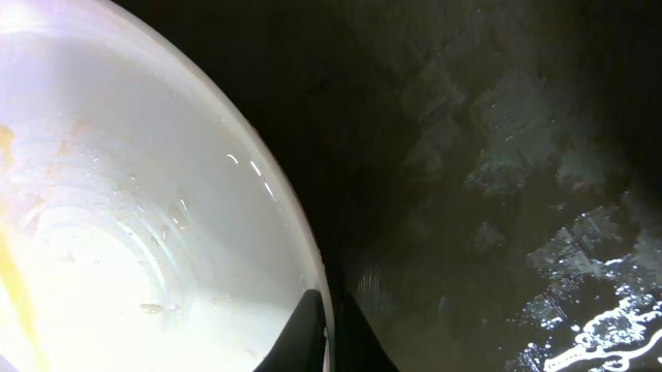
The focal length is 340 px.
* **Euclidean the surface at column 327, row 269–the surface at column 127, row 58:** 8.4 cm.
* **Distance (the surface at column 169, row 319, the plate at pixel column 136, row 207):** 4.2 cm.
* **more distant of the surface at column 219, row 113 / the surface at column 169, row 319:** The surface at column 169, row 319.
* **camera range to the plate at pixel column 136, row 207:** 10.9 cm.
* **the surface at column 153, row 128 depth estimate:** 9.9 cm.
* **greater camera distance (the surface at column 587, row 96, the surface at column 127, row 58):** The surface at column 127, row 58.
